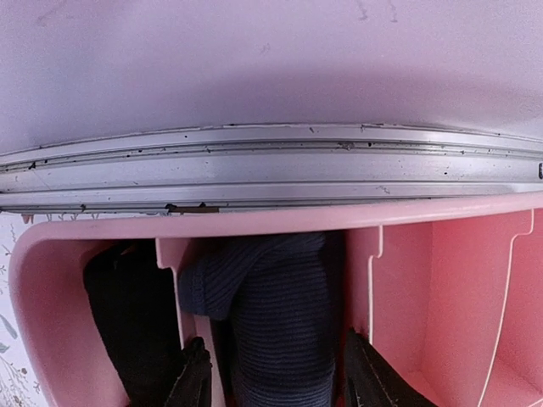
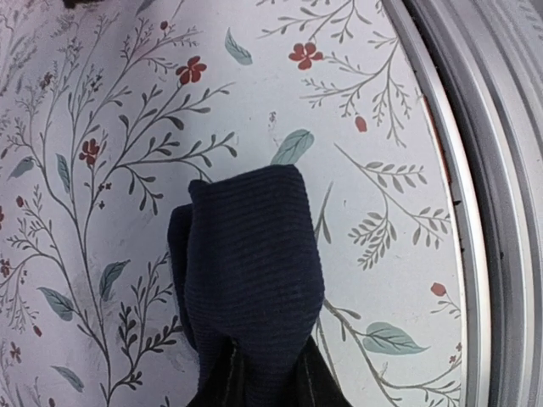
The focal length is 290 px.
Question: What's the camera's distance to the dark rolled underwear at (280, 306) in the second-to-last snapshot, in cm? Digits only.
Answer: 9.1

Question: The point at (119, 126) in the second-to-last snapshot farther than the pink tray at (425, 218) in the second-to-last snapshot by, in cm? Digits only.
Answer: 10.5

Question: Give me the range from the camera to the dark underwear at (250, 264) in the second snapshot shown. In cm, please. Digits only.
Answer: 7.9

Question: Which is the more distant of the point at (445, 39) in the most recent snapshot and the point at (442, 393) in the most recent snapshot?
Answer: point at (445, 39) in the most recent snapshot

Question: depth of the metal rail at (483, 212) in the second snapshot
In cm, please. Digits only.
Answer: 13.8

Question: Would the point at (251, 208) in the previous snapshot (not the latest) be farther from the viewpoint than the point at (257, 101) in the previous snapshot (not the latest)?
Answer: yes

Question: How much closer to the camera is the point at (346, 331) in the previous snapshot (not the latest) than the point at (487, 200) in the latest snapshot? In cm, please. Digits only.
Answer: 4.2

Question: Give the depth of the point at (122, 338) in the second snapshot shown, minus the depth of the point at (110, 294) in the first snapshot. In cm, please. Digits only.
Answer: 3.0

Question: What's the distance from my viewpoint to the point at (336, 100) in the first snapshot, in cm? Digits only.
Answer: 14.4

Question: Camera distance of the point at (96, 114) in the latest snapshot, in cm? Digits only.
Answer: 14.5

